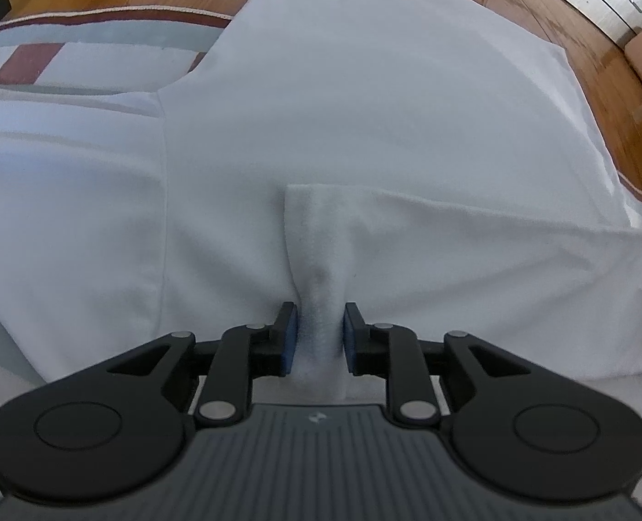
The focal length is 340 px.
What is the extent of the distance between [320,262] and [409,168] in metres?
0.11

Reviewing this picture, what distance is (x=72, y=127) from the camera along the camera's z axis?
0.19 meters

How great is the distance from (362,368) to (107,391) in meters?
0.08

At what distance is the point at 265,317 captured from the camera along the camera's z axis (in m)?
0.17

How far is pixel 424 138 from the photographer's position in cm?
25.3

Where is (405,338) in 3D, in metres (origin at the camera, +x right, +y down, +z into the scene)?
(0.027, 0.025, 0.104)

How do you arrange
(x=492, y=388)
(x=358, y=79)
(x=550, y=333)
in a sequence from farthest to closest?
(x=358, y=79) > (x=550, y=333) > (x=492, y=388)

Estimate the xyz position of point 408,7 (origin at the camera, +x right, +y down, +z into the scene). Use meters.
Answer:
(0.116, -0.327, 0.342)

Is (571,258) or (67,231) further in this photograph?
(571,258)

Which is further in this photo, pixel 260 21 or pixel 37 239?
pixel 260 21

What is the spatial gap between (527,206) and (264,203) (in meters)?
0.20

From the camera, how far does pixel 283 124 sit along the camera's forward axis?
0.733 feet

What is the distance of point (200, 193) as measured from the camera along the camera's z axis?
7.51 inches

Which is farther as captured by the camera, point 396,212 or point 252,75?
point 252,75

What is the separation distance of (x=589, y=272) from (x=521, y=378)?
23.4 centimetres

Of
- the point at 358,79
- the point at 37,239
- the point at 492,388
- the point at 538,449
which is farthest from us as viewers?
the point at 358,79

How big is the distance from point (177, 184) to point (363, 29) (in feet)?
0.85

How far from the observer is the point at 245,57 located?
0.787ft

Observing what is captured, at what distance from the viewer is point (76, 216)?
168 mm

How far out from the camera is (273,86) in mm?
236

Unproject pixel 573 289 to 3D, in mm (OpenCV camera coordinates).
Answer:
(196, 26, 212)

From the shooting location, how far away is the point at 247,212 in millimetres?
193

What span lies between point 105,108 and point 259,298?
0.18 metres
